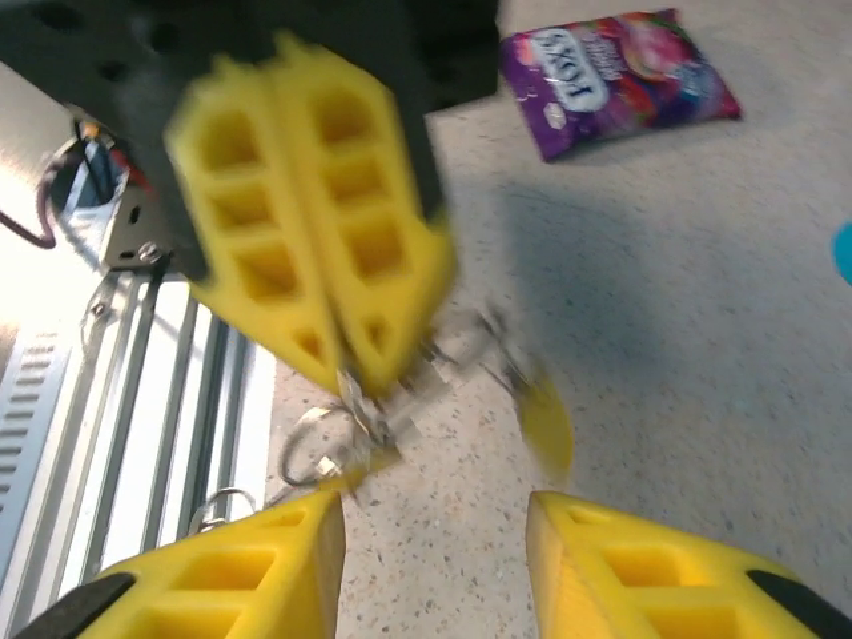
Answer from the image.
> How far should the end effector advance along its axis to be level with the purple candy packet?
~38 centimetres
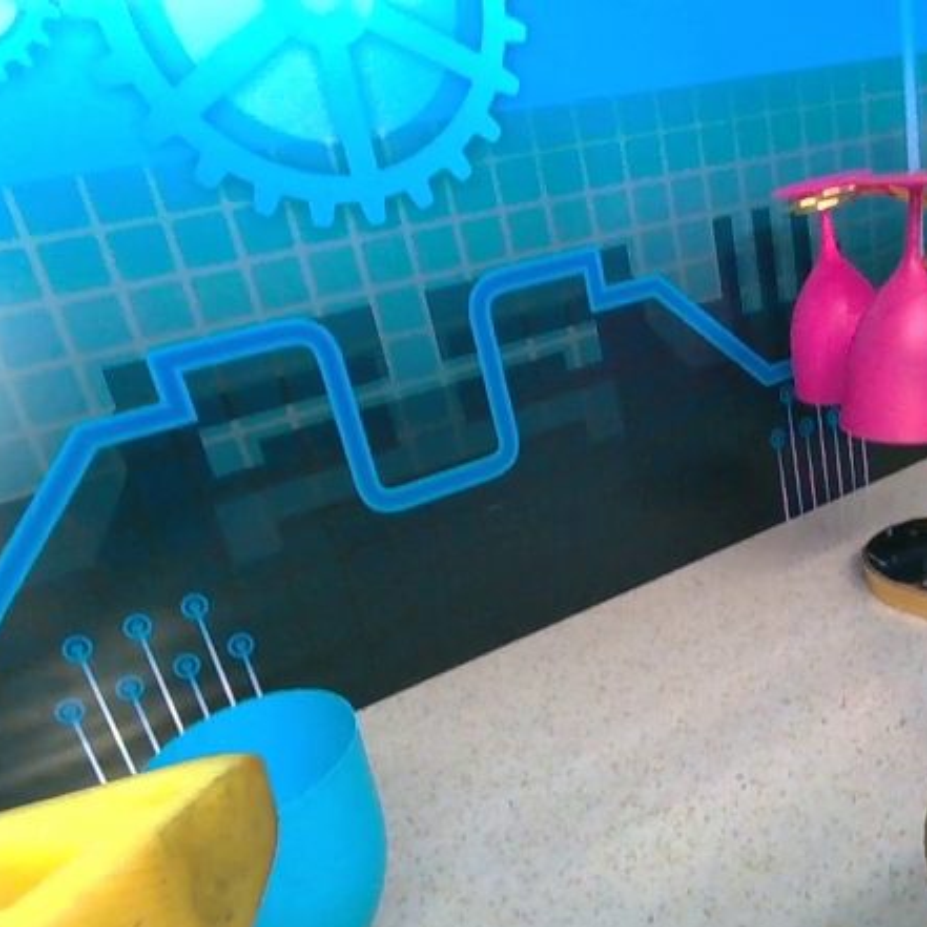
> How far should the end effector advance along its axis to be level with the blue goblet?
~13 centimetres
